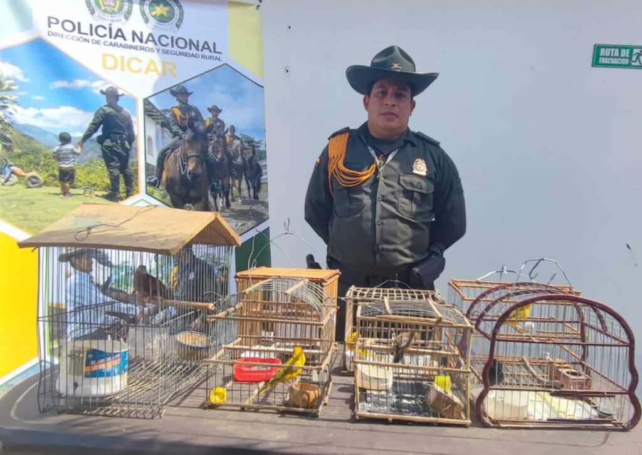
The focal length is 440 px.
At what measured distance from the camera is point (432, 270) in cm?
215

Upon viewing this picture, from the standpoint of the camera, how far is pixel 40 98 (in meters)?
2.46

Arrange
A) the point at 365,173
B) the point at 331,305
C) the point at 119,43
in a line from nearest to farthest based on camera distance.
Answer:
the point at 331,305
the point at 365,173
the point at 119,43

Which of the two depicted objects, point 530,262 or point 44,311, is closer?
point 44,311

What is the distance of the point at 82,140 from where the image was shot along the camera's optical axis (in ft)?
8.56

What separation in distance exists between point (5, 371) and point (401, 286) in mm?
2279

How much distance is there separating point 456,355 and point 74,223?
1.33m

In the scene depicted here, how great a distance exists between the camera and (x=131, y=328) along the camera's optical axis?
1.55 metres

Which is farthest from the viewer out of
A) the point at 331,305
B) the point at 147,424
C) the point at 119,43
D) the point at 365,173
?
the point at 119,43

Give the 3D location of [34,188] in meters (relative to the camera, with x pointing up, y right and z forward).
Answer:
(0.23, -1.66, 2.52)

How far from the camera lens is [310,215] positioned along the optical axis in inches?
96.8

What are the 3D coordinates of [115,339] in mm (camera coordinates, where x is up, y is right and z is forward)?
(-391, -715, 1513)

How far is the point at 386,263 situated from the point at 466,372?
0.87 m

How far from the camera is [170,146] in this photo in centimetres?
284

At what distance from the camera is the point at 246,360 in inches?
62.4

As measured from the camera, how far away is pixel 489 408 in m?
1.39

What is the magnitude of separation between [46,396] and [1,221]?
141 centimetres

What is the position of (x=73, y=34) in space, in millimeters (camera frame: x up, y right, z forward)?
(1113, -1427, 2506)

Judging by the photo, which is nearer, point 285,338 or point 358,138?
point 285,338

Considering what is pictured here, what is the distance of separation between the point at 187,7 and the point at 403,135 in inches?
64.4

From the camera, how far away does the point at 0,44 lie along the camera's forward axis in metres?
2.32

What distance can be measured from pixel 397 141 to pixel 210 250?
1102 millimetres

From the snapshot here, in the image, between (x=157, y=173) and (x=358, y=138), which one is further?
(x=157, y=173)
